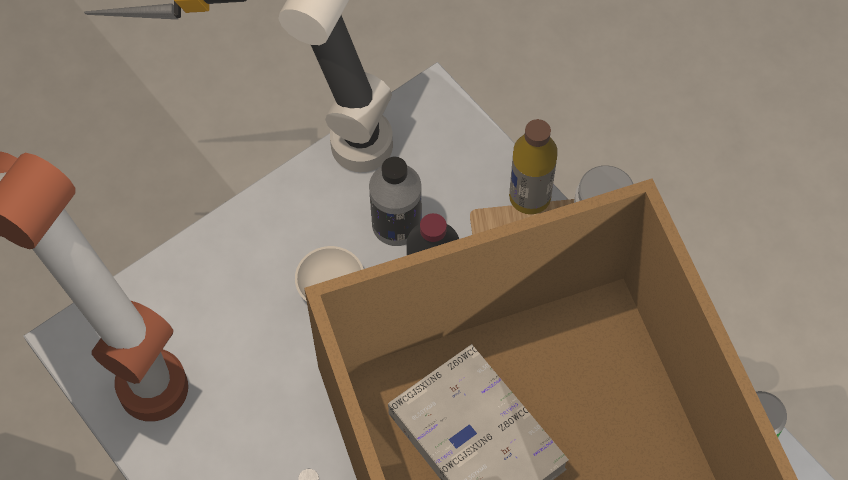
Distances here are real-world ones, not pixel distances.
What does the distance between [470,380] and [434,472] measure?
113 mm

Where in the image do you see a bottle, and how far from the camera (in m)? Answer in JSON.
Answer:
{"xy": [395, 201], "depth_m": 1.770}

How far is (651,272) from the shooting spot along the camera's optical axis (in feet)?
5.617

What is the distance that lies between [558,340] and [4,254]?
4.616ft

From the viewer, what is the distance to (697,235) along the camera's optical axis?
2.839 metres

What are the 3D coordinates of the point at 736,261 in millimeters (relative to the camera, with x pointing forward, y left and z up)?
(2814, -585, -40)

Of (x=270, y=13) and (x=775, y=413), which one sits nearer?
(x=775, y=413)

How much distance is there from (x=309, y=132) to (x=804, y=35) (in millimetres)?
1022

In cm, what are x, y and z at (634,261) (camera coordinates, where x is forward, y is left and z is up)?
(176.5, -24.7, -2.5)

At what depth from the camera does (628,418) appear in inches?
68.92

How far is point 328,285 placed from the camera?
62.64 inches

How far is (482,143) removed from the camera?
75.93 inches

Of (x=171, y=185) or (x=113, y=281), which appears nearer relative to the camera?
(x=113, y=281)

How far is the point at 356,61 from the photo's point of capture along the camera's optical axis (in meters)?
1.758

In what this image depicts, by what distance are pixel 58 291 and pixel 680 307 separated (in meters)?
1.496

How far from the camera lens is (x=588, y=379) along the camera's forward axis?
5.818 ft

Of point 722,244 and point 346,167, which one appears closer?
point 346,167

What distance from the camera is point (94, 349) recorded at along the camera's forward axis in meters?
1.625
